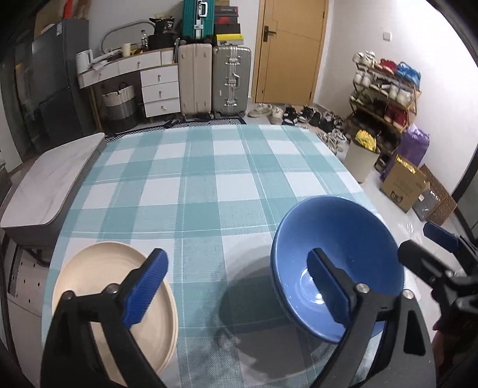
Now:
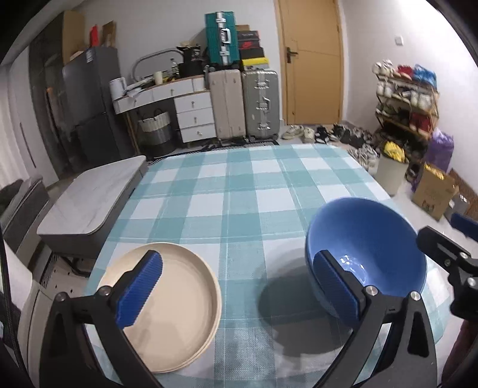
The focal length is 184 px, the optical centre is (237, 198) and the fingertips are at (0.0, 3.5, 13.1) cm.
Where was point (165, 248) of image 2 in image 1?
[115, 247]
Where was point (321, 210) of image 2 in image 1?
[294, 208]
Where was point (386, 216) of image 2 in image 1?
[363, 219]
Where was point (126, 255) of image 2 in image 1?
[78, 255]
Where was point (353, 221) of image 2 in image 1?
[329, 222]
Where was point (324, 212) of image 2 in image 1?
[297, 211]
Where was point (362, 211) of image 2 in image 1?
[340, 212]
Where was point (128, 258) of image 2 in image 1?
[79, 259]
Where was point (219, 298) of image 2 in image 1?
[174, 303]
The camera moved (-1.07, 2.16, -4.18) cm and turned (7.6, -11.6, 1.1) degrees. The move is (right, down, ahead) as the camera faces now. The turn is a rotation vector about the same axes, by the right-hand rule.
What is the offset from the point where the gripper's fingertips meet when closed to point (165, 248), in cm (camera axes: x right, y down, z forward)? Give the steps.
In image 1: (115, 247)
Lens distortion: too large to triangulate
Depth by eye ~ 26.3 cm
Right of the camera ~ -11.1 cm
Down from the camera ~ 7.8 cm
Offset = (right, down, depth) - fingertips = (-11.1, 7.8, 26.3) - (0.0, 3.5, 13.1) = (-11.1, 4.3, 13.2) cm
Between the fingers? no
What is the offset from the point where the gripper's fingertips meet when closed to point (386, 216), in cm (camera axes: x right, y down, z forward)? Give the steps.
In image 1: (363, 219)
Lens distortion: too large to triangulate
Depth by eye ~ 19.7 cm
Right of the camera ~ 21.3 cm
Down from the camera ~ 2.6 cm
Offset = (right, down, depth) - fingertips = (21.3, 2.6, 19.7) - (0.0, 3.5, 13.1) = (21.3, -0.9, 6.6) cm
Between the fingers? no
